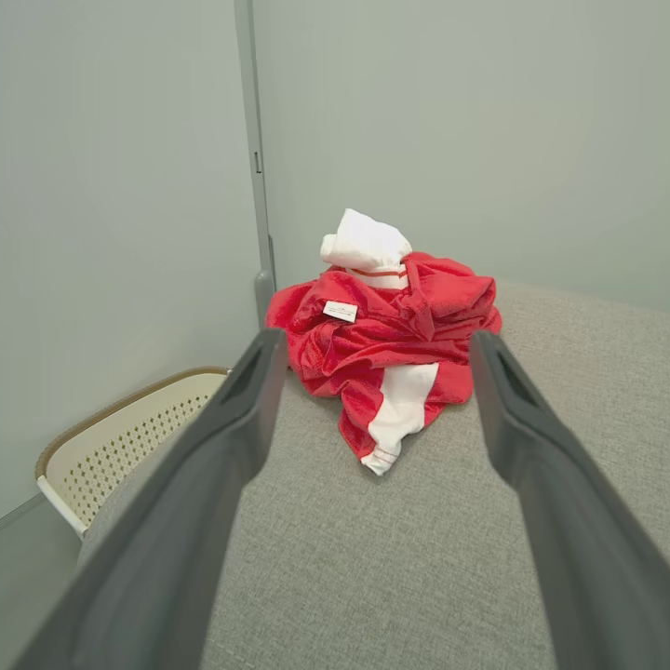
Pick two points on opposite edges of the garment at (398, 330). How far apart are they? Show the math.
Actual size ~ 15.9 cm
Edges: (314, 395), (474, 274)
Size in pixels = sqrt((474 - 314)**2 + (395 - 274)**2) = 201 px
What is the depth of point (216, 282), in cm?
77.6
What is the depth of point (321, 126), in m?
0.91
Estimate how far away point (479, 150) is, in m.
0.79
